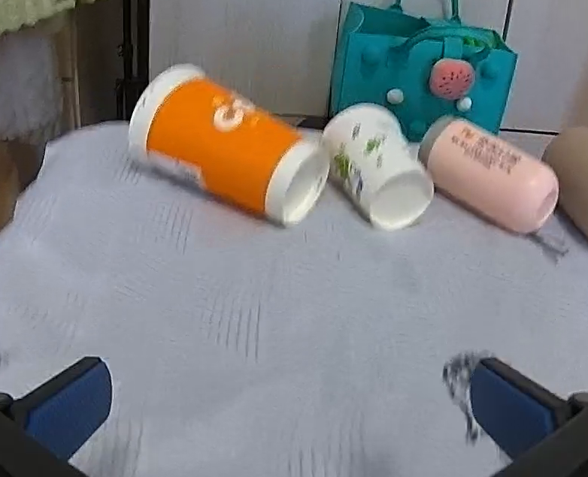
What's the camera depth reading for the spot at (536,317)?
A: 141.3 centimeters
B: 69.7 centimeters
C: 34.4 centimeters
C: 34.4 centimeters

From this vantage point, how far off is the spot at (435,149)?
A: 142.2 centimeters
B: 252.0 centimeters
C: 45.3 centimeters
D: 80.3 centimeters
C: 45.3 centimeters

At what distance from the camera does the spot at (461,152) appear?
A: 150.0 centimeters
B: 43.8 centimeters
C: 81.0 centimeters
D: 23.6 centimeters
B: 43.8 centimeters

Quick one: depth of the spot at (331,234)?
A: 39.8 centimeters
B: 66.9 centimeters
A: 39.8 centimeters

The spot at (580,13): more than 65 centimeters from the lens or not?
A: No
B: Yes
B: Yes

